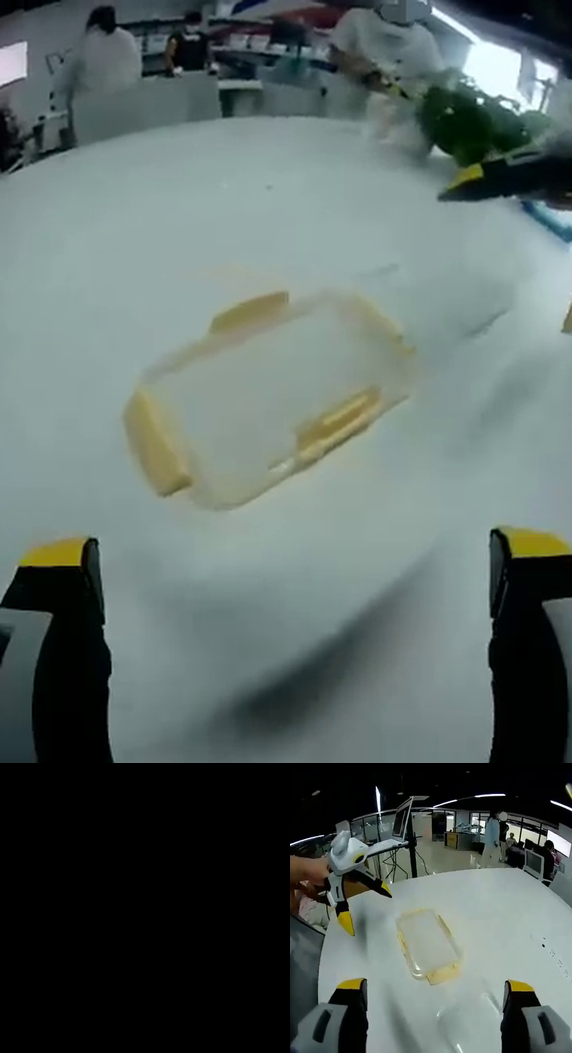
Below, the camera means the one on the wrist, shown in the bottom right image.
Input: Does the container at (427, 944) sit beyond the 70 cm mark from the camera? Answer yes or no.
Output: No
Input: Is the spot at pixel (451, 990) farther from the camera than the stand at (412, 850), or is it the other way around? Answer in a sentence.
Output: For the spot at pixel (451, 990) versus the stand at (412, 850), the deeper object is the stand at (412, 850).
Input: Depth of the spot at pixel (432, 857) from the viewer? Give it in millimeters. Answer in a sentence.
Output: From the lens, the spot at pixel (432, 857) is about 3215 mm away.
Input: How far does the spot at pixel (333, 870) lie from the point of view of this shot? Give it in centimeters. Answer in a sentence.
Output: The camera sees the spot at pixel (333, 870) at a depth of 18.0 cm.
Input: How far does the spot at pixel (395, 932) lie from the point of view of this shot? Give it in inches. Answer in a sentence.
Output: The spot at pixel (395, 932) appears at a camera distance of 11.5 in.
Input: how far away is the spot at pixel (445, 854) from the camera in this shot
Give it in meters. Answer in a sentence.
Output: Relative to the camera, the spot at pixel (445, 854) sits at a depth of 3.558 m.
